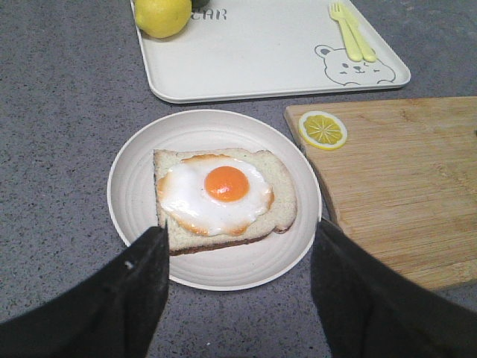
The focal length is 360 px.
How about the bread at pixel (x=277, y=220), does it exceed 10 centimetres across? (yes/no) yes
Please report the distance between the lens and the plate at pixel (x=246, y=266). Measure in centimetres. approximately 32.0 centimetres
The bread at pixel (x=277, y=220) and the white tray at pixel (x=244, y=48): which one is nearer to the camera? the bread
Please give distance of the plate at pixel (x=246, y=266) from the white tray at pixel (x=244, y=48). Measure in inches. approximately 12.8 inches
